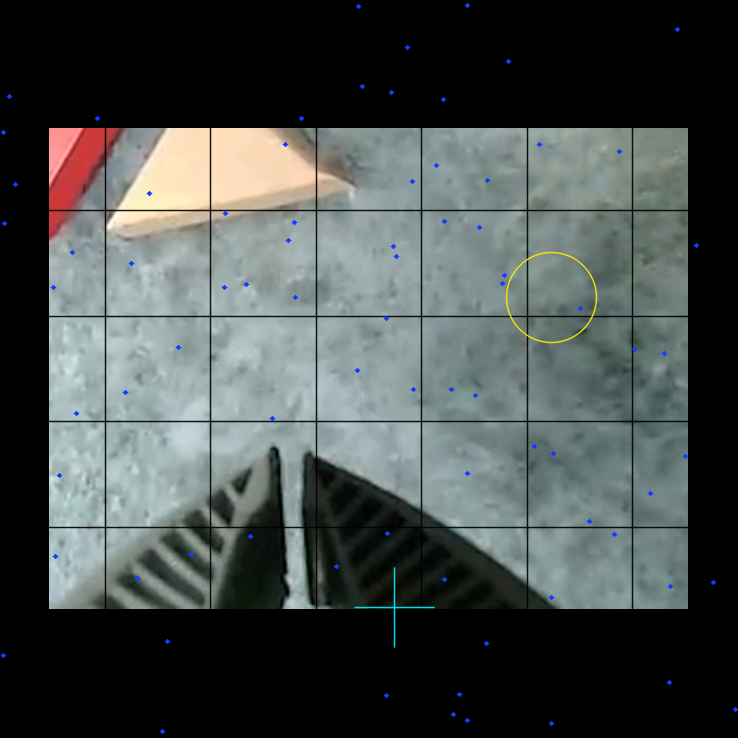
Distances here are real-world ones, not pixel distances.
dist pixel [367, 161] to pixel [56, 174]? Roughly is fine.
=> Approximately 0.06 m.
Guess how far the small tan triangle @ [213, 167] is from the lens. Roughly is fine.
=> Close to 0.16 m.
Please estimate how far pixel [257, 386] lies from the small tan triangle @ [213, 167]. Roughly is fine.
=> Best guess: 0.04 m.
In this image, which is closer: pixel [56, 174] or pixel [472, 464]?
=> I'd say pixel [472, 464].
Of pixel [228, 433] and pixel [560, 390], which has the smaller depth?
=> Looks like pixel [560, 390].
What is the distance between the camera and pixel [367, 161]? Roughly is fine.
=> About 0.15 m from the camera.
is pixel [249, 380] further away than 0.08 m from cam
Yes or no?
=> yes
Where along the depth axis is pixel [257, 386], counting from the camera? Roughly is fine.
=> Roughly 0.17 m.
